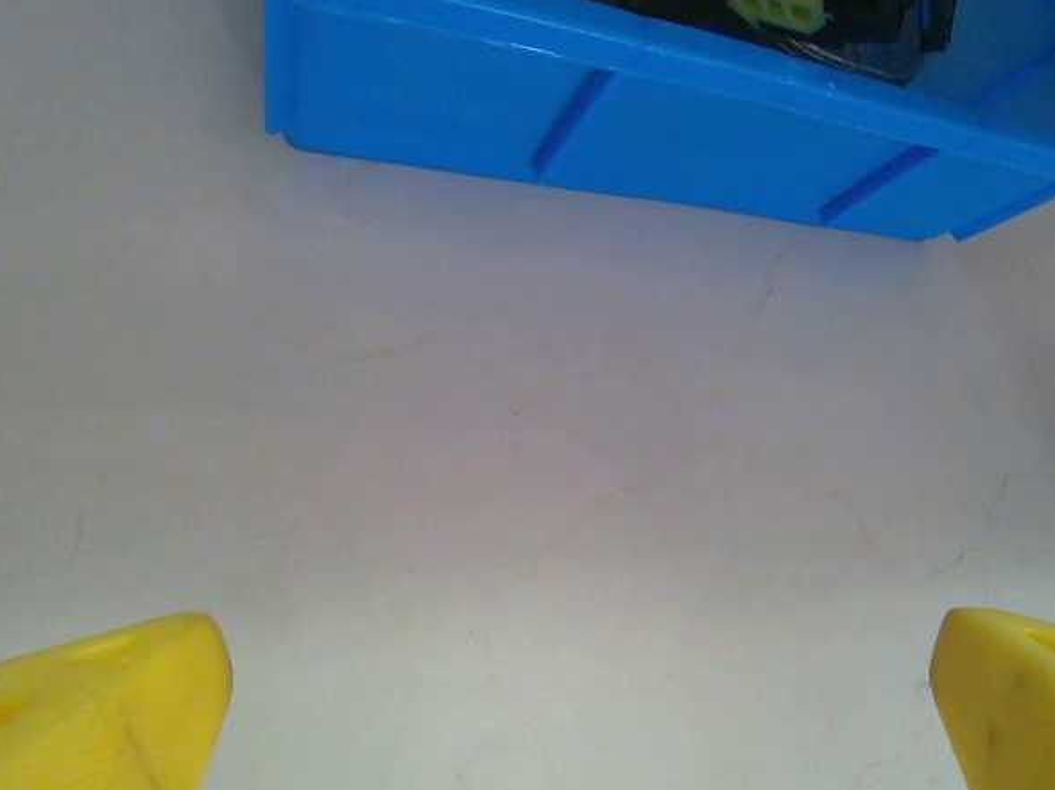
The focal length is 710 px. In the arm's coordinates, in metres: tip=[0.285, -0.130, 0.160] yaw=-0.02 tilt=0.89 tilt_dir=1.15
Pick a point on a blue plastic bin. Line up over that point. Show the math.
Blue plastic bin: at (405, 60)
Going straight down, the gripper lands at: (378, 646)
Error right in the image ≈ -0.018 m (as if seen from straight overhead; perspective puts the point's pixel right of the landing spot)
Error up in the image ≈ 0.158 m
Image right, in the arm's axes = (cos(yaw), sin(yaw)) = (cos(-0.02), sin(-0.02)) = (1.000, -0.020)
Image up, in the arm's axes = (-sin(yaw), cos(yaw)) = (0.020, 1.000)
Move = error right * image right + error up * image up = -0.018 * (1.000, -0.020) + 0.158 * (0.020, 1.000) = (-0.015, 0.158) m
Goal = tip + move = (0.285, -0.130) + (-0.015, 0.158) = (0.270, 0.028) m
Distance to move = sqrt((-0.015)^2 + 0.158^2) = 0.159 m
Lined up already (within 0.02 m)? 0.159 >= 0.02, so no
